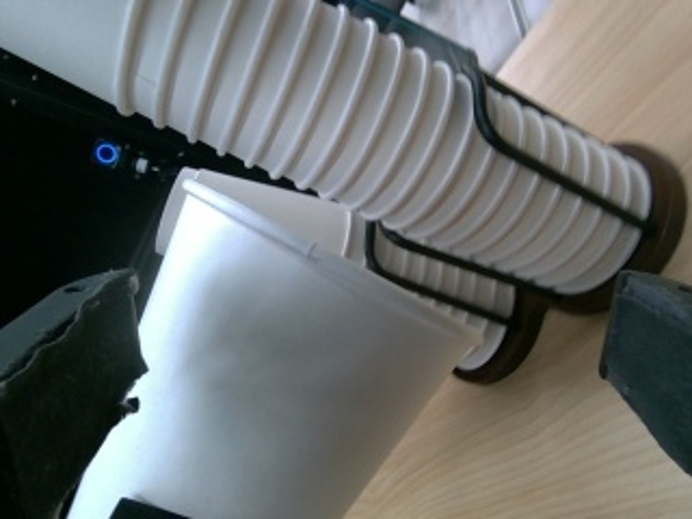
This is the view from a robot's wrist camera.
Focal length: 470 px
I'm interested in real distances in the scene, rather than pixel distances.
Compute the norm of the vector from point (561, 132) to point (42, 362). 24.8 centimetres
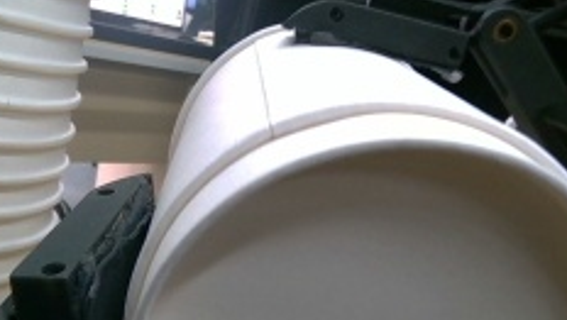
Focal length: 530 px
Compute the norm of the vector from the cup located at (402, 313) to point (304, 113). 3.2 centimetres
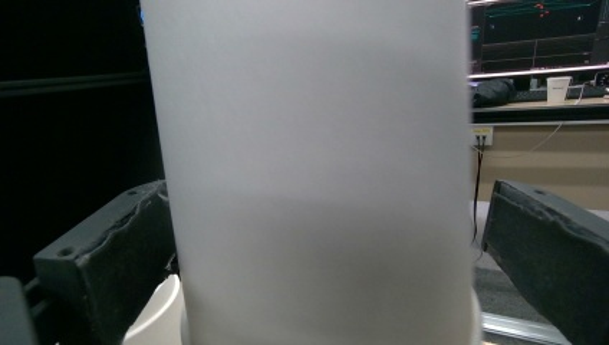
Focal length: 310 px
Compute the norm of the vector from point (115, 170) to point (82, 22). 47.6 centimetres
